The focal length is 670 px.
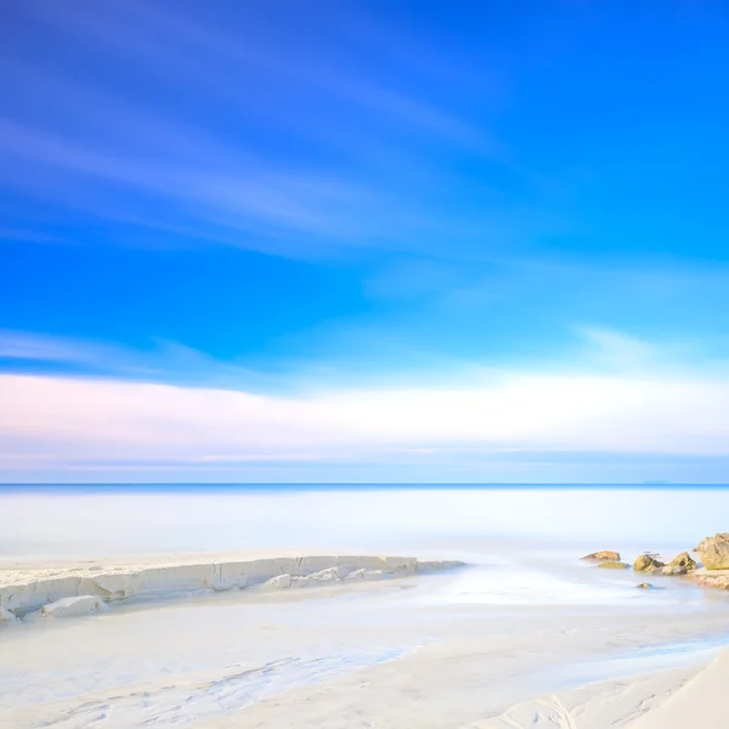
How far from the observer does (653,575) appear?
60.5 ft

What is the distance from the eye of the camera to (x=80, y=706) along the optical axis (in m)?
6.92

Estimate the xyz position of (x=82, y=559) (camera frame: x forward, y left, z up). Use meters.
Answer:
(17.77, 7.45, -5.14)

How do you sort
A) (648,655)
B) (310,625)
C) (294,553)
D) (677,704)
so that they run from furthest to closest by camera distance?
(294,553) → (310,625) → (648,655) → (677,704)

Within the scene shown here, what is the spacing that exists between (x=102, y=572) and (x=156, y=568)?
1.04m

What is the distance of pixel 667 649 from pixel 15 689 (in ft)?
28.5

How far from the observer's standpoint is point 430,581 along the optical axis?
1659 cm

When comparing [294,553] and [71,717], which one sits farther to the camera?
[294,553]

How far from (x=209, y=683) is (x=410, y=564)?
423 inches

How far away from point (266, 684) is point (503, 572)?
12200 millimetres

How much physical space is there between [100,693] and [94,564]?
29.4 feet

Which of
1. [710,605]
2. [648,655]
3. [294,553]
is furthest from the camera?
[294,553]

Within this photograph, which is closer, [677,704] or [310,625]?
[677,704]

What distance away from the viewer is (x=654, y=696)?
701 cm

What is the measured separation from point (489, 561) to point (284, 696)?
15.0 metres

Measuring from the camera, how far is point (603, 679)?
7910 millimetres

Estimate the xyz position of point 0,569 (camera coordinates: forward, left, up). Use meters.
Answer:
(15.04, 8.13, -4.57)

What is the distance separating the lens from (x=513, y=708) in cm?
676

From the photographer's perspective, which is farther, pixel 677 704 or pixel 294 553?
pixel 294 553

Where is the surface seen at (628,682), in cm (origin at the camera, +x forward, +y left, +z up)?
(757, -297, -357)

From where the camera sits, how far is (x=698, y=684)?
661 cm

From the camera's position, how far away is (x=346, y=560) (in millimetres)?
17109

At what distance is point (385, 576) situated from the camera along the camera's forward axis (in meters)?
16.8
